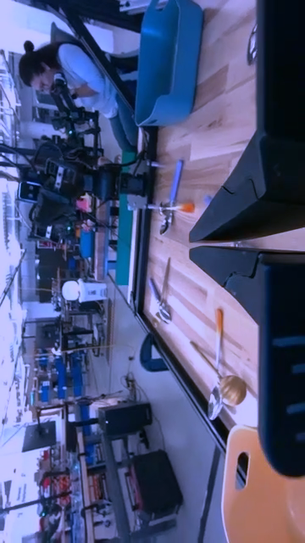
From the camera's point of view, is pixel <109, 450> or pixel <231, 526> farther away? Pixel <109, 450>.
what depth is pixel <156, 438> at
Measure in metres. 3.3 metres.
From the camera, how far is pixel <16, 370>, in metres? 4.9 metres.
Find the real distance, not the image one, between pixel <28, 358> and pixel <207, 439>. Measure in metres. 4.0 metres.
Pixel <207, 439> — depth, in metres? 2.1 metres.
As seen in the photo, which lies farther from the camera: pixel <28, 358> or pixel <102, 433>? Pixel <28, 358>.
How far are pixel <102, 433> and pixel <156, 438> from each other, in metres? 0.7 metres.
